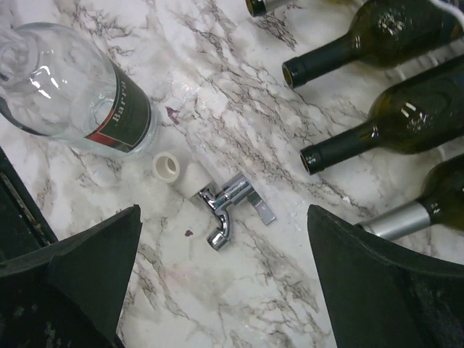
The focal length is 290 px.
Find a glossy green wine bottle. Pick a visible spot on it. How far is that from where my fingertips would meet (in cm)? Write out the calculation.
Where the fingertips would meet: pixel (223, 213), depth: about 14.9 cm
Glossy green wine bottle: pixel (390, 32), depth: about 27.0 cm
Ahead = object depth - fingertip depth = 27.0 - 14.9 = 12.1 cm
Right of the fingertips: about 15.6 cm
Down from the fingertips: about -15.8 cm
Distance = sqrt(ahead^2 + right^2 + down^2) = sqrt(12.1^2 + 15.6^2 + (-15.8)^2) = 25.3 cm
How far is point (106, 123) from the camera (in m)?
0.244
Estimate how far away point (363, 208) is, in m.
0.322
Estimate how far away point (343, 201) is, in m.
0.325
